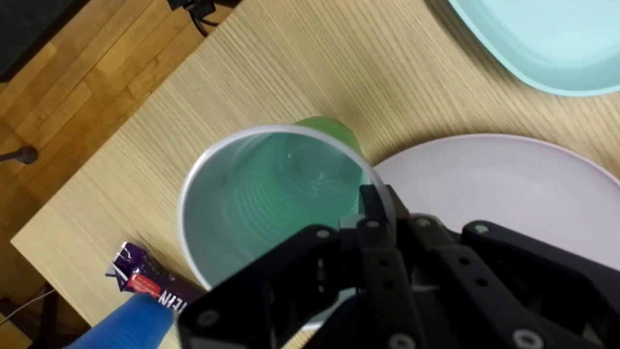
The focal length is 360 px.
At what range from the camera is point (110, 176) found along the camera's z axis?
371mm

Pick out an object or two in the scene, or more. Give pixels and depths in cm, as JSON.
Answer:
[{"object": "blue cup", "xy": [131, 325], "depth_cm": 36.9}, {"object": "purple-wrapped bar", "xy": [155, 281], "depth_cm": 36.9}, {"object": "green cup", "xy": [252, 194], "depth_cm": 20.7}]

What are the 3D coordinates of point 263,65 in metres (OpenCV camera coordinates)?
(-0.041, -0.091, 0.298)

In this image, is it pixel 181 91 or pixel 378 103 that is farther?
pixel 181 91

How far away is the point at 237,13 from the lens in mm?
289

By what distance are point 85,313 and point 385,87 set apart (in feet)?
1.49

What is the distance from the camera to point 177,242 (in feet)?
1.24

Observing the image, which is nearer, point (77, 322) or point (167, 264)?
point (167, 264)

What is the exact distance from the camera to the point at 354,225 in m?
0.14

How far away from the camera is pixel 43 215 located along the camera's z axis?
1.357 feet

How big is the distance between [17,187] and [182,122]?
1611 millimetres

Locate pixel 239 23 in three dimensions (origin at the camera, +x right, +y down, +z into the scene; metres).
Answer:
(-0.060, -0.124, 0.291)

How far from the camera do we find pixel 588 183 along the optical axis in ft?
0.86

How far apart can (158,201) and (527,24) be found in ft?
1.17

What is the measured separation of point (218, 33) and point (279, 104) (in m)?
0.08

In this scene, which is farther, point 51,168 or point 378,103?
point 51,168

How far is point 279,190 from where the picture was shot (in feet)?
0.76

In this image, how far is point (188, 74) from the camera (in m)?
0.32
